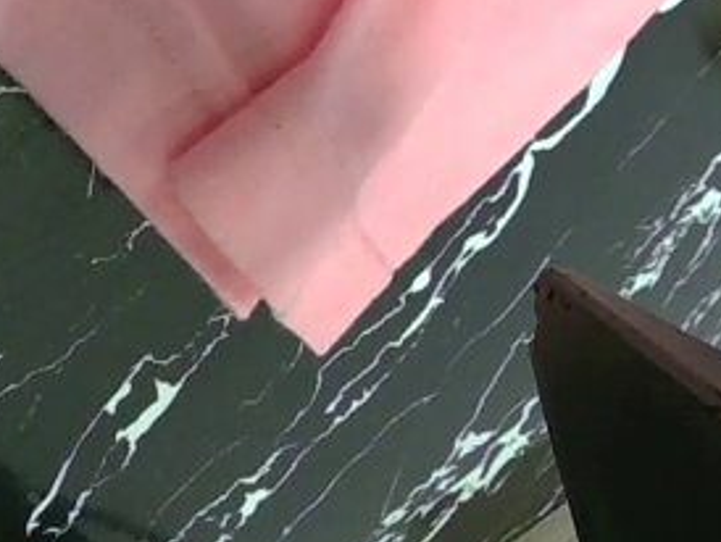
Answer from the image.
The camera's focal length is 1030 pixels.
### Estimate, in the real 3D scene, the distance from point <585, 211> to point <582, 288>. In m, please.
0.169 m.

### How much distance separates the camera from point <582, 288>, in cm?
14.1 cm.

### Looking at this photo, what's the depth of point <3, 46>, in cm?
11.2 cm.

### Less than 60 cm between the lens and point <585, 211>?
Yes.

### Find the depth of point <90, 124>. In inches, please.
5.1 in.

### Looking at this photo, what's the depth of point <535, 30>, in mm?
202 mm.

